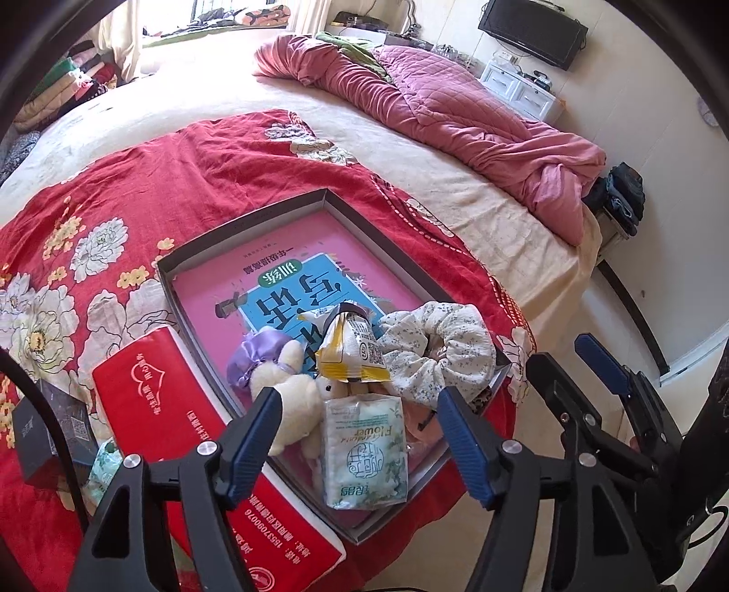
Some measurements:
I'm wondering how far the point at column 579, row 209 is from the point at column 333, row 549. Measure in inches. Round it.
About 30 in
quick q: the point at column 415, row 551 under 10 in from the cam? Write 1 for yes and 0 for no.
0
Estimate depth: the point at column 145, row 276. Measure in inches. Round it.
About 9 in
